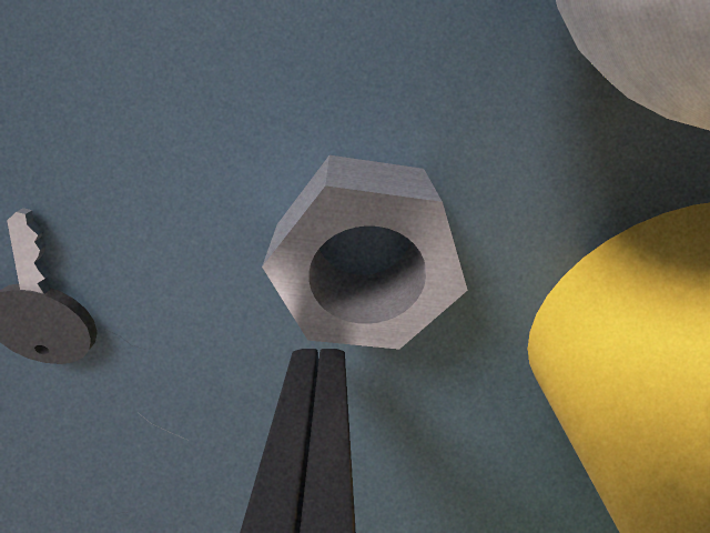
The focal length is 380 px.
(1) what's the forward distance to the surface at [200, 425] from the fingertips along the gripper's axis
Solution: That'd be 1.0 centimeters.
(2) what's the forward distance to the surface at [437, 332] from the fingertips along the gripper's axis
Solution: That'd be 1.3 centimeters.
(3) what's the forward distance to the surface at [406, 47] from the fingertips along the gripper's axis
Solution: That'd be 1.5 centimeters.
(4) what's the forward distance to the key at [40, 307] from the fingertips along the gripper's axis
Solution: That'd be 0.8 centimeters.
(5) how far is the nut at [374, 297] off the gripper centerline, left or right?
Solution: Close to 1.5 centimeters to the right.
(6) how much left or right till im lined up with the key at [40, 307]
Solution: About 7.7 centimeters to the left, I think.
